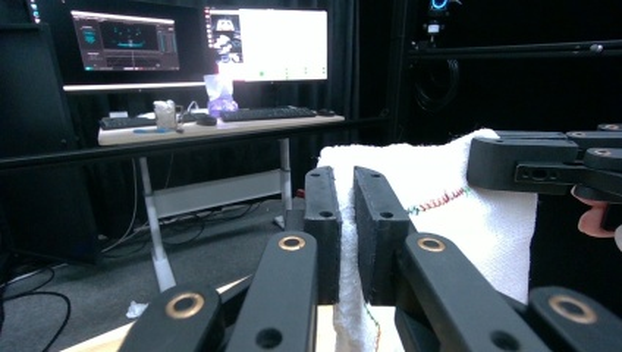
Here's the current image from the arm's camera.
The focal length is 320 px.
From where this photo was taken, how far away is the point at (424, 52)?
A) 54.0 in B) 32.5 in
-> A)
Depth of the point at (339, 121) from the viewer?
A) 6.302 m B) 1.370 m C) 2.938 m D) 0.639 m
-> B)
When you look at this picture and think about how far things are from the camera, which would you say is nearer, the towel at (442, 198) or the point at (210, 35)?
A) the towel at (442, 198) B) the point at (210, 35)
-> A)
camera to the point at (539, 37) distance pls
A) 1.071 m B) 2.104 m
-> A)
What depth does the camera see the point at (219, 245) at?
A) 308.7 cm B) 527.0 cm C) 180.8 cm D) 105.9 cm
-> C)
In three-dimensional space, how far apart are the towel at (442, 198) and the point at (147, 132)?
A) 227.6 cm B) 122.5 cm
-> B)
